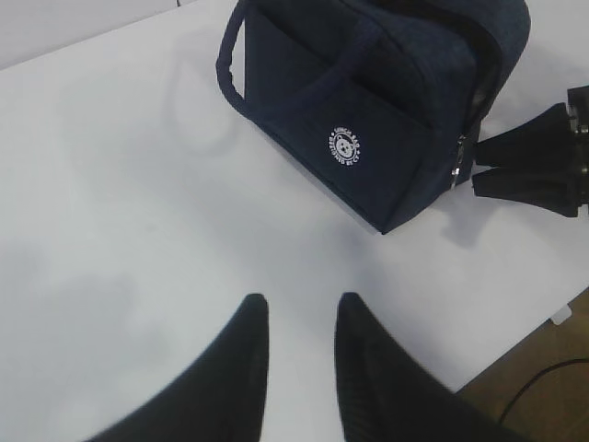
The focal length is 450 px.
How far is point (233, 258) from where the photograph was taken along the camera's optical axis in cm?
40.1

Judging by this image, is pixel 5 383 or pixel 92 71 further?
pixel 92 71

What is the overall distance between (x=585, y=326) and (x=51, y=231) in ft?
1.57

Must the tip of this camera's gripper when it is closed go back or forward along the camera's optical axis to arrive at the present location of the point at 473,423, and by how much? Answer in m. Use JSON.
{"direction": "back", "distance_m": 0.055}

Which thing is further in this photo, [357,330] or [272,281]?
[272,281]

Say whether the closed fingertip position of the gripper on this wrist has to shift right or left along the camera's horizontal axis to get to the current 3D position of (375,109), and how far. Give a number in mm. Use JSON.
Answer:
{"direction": "right", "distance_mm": 56}

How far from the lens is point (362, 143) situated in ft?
1.20

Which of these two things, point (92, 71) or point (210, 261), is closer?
point (210, 261)

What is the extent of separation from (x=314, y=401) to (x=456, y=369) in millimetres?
110

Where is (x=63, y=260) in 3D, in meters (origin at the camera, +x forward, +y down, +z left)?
(0.400, 0.047, 0.202)

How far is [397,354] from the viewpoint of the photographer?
0.287 ft

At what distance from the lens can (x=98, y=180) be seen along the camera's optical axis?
1.482 ft

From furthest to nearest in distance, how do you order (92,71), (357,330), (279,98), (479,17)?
(92,71) > (279,98) > (479,17) > (357,330)

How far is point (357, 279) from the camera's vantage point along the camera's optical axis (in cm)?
38.9

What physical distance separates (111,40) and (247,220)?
1.107ft

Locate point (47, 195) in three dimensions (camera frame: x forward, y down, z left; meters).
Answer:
(0.440, -0.010, 0.238)

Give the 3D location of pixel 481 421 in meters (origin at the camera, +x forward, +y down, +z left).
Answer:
(0.066, 0.031, -0.027)

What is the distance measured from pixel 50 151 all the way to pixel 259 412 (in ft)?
1.50

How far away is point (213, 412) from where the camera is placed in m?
0.07

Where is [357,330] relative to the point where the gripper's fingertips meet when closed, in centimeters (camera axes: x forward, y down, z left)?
(-2.4, -0.9, -1.1)

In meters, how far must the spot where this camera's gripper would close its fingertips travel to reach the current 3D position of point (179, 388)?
0.05

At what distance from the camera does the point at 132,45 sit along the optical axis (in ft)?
1.91

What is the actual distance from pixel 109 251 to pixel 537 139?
356 millimetres

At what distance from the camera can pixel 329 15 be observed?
0.31 meters

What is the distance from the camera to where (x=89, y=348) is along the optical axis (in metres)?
0.35

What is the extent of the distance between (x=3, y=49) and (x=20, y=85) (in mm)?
43

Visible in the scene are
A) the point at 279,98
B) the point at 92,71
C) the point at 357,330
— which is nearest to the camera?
the point at 357,330
